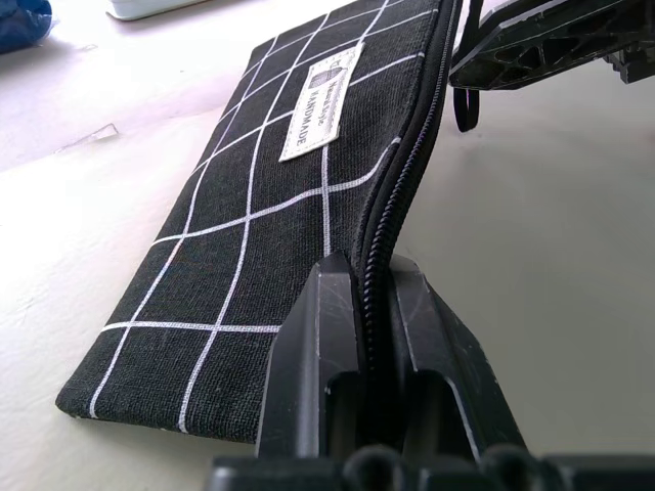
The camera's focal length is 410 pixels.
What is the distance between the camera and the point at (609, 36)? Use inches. 5 in.
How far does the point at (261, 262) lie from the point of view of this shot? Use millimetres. 121 mm.
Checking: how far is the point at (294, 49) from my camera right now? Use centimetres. 20 cm.
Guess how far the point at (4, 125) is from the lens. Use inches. 11 in.
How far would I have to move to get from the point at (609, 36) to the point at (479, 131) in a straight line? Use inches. 3 in.
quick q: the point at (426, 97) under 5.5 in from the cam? Yes.
